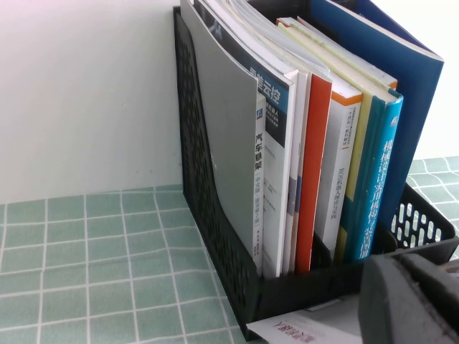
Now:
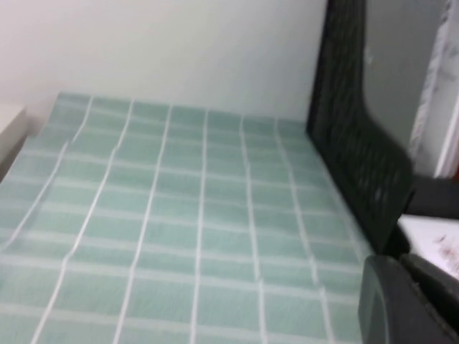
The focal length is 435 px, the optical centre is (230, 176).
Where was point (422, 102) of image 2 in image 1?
[256, 221]
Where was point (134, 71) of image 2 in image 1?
[0, 178]
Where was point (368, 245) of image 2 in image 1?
[241, 324]
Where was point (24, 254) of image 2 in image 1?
out of view
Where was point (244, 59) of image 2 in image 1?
[110, 146]
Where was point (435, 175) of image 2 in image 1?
[277, 274]
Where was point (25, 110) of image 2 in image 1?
out of view
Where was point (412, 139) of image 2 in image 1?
[254, 246]
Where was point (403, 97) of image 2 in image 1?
[242, 212]
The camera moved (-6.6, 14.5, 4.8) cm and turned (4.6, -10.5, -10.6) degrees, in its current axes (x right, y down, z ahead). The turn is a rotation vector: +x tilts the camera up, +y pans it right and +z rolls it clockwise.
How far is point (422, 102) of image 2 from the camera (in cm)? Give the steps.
Same point in image 1: (256, 221)
Lens distortion: small
Without the rotation = (256, 221) rotated by (-4.6, 10.5, 10.6) degrees = (326, 270)
Parallax in y = 270 − 102 = 168 px
Pixels from centre = 270 − 176 = 94 px
Depth = (focal length × move down − pixels from centre × move ahead) ÷ parallax = (435 × 14.5 − 94 × 4.8) ÷ 168 = (6307.5 − 451.2) ÷ 168 = 5856.3 ÷ 168 = 34.9 cm
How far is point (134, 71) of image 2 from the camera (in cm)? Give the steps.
Same point in image 1: (0, 178)
Lens distortion: small
Without the rotation = (0, 178) rotated by (-4.6, 10.5, 10.6) degrees = (94, 179)
Parallax in y = 179 − 71 = 108 px
Pixels from centre = 179 − 176 = 3 px
Depth = (focal length × move down − pixels from centre × move ahead) ÷ parallax = (435 × 14.5 − 3 × 4.8) ÷ 108 = (6307.5 − 14.4) ÷ 108 = 6293.1 ÷ 108 = 58.3 cm
